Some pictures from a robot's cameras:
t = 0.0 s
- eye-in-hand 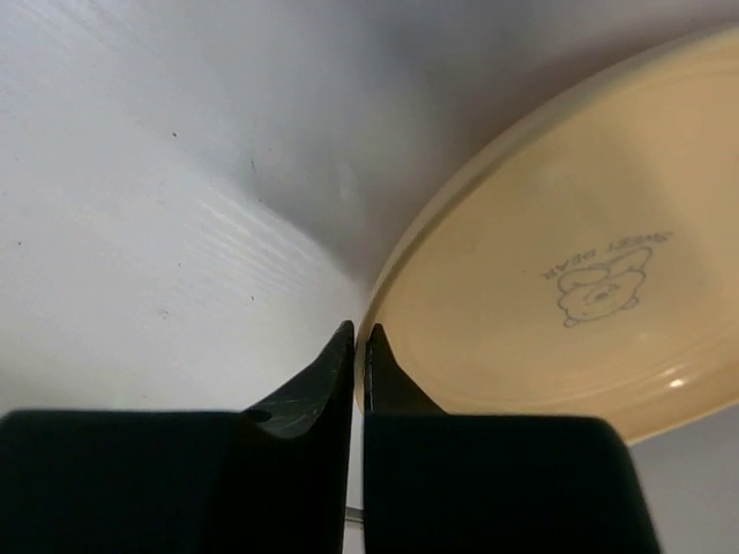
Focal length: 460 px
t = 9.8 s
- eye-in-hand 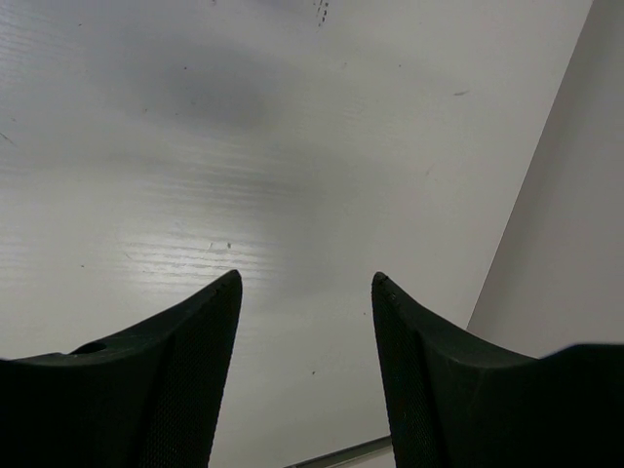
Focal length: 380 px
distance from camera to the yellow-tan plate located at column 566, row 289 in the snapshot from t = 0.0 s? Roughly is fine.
about 162 millimeters
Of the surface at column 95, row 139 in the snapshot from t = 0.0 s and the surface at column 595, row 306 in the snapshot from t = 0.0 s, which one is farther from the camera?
the surface at column 595, row 306 in the snapshot from t = 0.0 s
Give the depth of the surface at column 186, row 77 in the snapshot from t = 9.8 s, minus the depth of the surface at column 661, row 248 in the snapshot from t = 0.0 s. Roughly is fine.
24 millimeters
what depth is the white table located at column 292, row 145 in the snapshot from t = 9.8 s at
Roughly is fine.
about 216 millimeters
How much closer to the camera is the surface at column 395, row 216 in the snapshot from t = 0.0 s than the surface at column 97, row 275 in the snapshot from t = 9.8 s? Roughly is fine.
51 millimeters
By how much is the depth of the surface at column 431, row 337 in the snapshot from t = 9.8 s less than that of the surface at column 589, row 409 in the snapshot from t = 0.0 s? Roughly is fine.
130 millimeters
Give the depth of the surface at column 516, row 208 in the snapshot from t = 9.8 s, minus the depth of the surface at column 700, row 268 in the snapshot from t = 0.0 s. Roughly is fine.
180 millimeters
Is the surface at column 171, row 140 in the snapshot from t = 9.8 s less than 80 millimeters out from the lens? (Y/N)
N
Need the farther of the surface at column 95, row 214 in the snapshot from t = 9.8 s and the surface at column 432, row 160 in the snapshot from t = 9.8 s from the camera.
the surface at column 432, row 160 in the snapshot from t = 9.8 s
